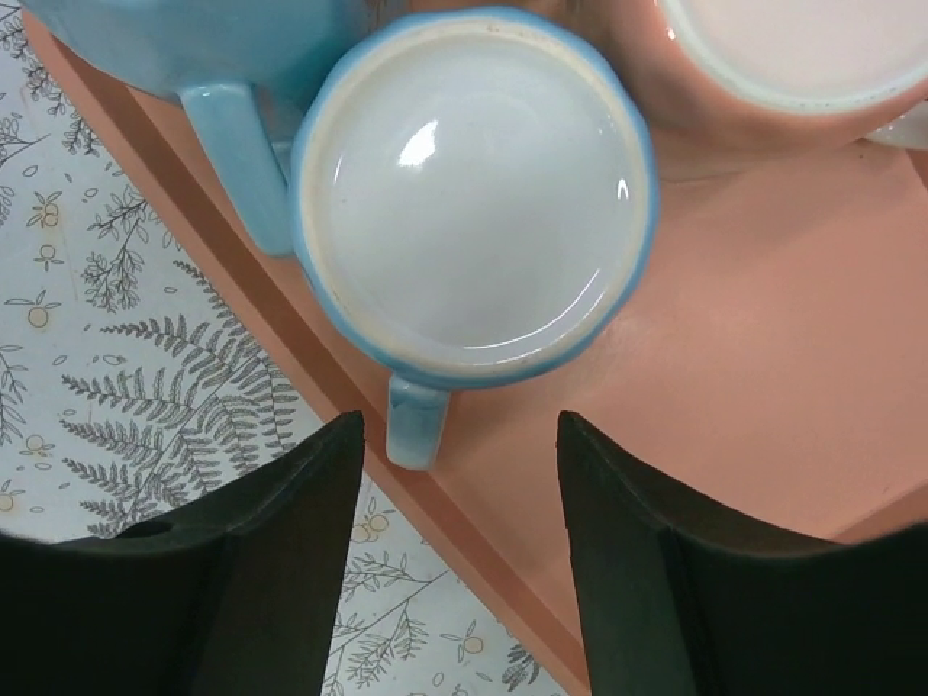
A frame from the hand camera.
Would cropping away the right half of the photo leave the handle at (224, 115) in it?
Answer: yes
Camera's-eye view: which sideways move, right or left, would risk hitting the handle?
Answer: left
